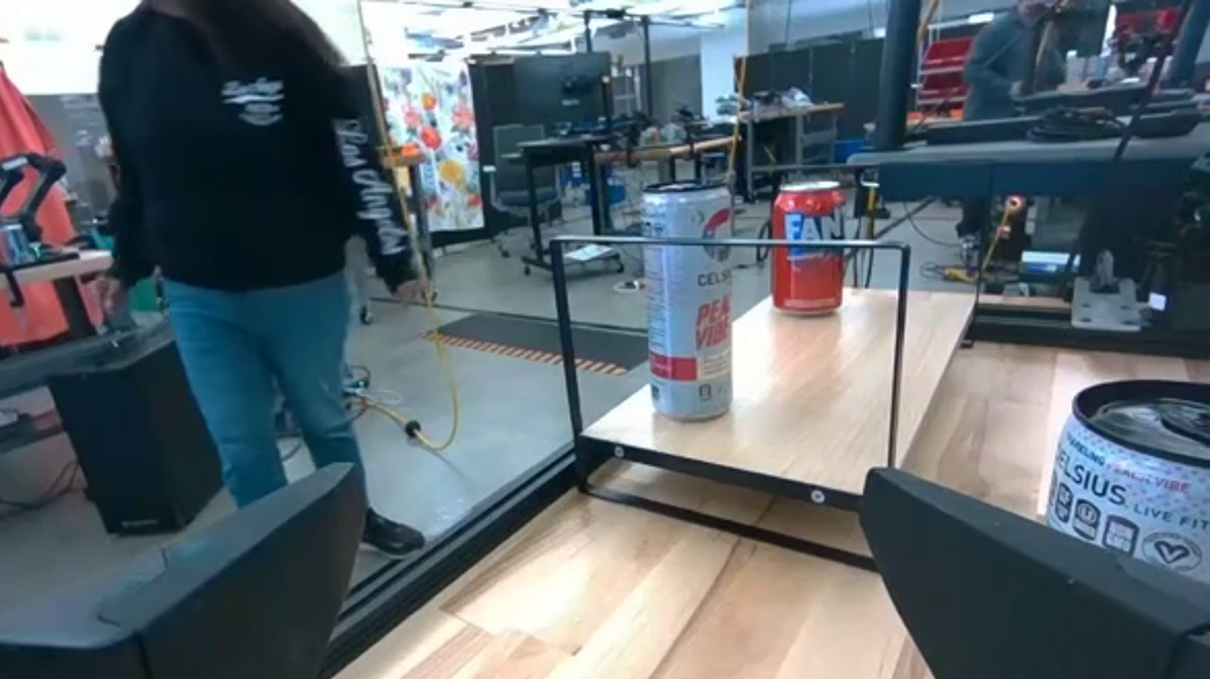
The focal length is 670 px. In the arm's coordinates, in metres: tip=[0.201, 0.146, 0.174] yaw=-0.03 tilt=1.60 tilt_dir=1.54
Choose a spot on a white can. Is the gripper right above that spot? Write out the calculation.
White can: at (688, 271)
Where the gripper would land: below the image
Error right in the image ≈ 0.069 m
Error up in the image ≈ 0.325 m
Image right, in the arm's axes = (cos(yaw), sin(yaw)) = (cos(-0.03), sin(-0.03)) = (1.000, -0.030)
Image up, in the arm's axes = (-sin(yaw), cos(yaw)) = (0.030, 1.000)
Move = error right × image right + error up × image up = 0.069 × (1.000, -0.030) + 0.325 × (0.030, 1.000) = (0.079, 0.323) m
New position = tip + move = (0.201, 0.146) + (0.079, 0.323) = (0.280, 0.469) m
Length of the move = √(0.079² + 0.323²) = 0.333 m
Lined up (within 0.02 m)? 0.333 ≥ 0.02, so no
